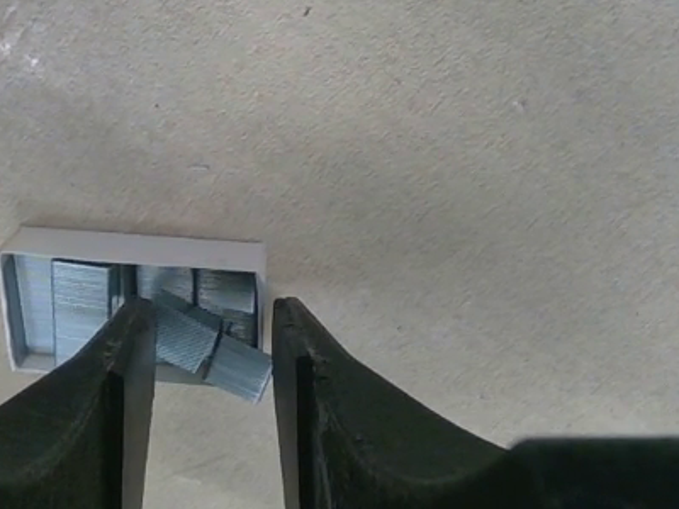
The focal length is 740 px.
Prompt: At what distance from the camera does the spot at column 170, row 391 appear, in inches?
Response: approximately 6.9 inches

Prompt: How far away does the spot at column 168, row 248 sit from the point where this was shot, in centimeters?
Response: approximately 15.2 centimeters

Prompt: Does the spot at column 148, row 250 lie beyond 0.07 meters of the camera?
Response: yep

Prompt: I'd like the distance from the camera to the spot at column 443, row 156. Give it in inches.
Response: approximately 5.9 inches

